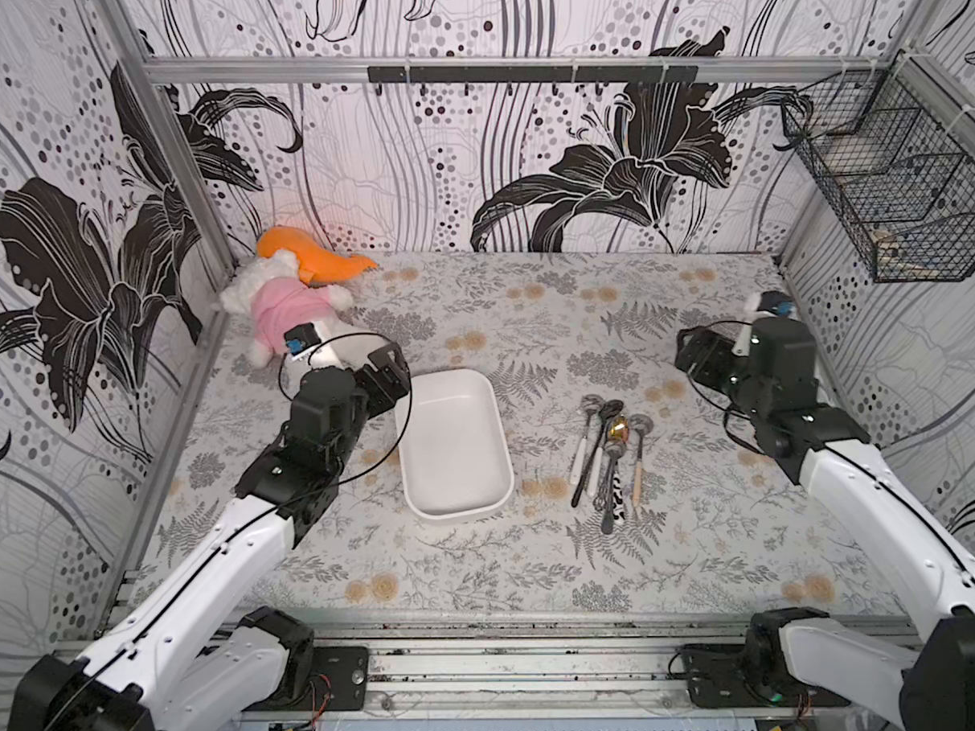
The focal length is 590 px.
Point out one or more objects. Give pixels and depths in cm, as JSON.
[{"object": "black bar on rail", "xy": [401, 74], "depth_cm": 92.7}, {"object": "black wire basket", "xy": [911, 178], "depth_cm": 90.0}, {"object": "orange plush toy", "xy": [316, 262], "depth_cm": 117.4}]
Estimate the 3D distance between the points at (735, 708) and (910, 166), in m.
0.83
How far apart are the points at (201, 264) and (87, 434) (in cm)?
44.1
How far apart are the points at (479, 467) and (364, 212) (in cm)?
56.5
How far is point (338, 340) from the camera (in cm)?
68.3
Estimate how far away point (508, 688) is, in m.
0.75
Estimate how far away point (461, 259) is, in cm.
124.5
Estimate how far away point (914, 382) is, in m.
0.92
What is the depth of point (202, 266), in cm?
119.4
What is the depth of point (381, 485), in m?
0.93
